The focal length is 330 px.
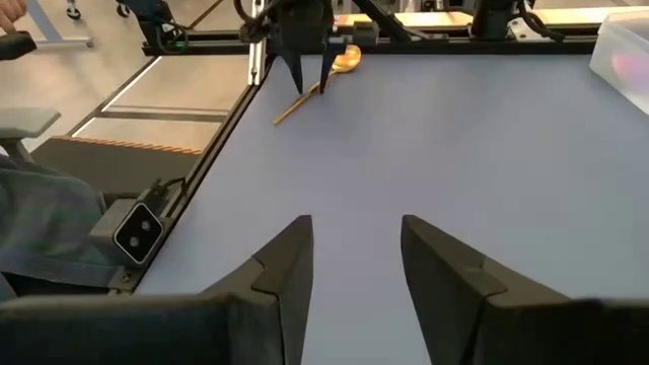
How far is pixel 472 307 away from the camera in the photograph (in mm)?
64

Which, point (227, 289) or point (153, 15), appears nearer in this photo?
point (227, 289)

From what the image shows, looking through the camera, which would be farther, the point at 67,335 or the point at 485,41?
the point at 485,41

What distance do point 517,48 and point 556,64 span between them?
2.35 inches

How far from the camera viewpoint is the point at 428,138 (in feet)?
1.291

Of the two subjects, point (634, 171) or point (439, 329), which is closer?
point (439, 329)

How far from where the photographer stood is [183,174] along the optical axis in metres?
0.388

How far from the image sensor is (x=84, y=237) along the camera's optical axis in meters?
0.322

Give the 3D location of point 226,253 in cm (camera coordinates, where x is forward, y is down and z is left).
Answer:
(30.7, 6.7, 9.0)

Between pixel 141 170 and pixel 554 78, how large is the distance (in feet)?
1.850

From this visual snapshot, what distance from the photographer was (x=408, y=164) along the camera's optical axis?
36.5 cm

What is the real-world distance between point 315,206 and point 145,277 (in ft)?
0.558

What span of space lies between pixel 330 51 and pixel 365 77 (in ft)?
0.336

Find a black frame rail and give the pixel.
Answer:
[222,135]

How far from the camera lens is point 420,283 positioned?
3.50 inches

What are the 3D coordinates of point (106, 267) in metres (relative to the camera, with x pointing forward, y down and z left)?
(0.300, 0.078, 0.199)

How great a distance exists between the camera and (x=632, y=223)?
0.941ft

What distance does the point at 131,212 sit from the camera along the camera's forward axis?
27.5 cm
